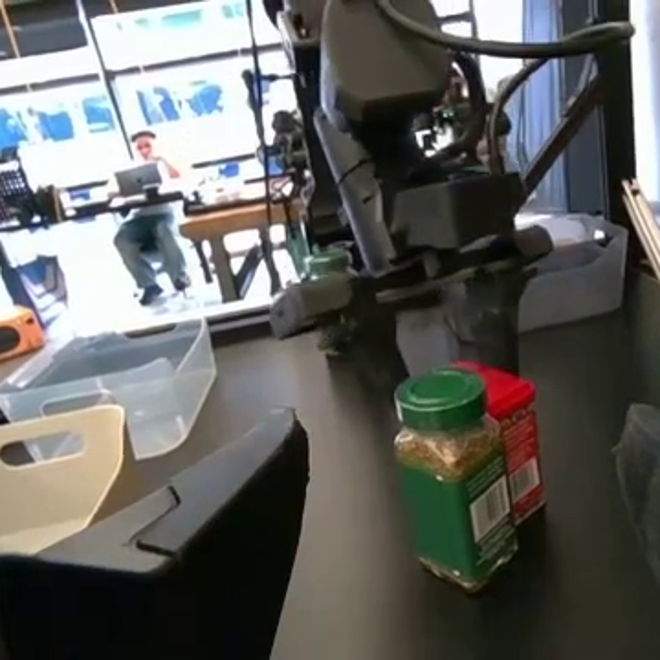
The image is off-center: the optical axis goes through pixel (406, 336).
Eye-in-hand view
- Output the position of the green-lidded jar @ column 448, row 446 relative to the camera: x, y, z in cm, axes x right, y down, z forward.
= (2.0, 5.3, 28.6)
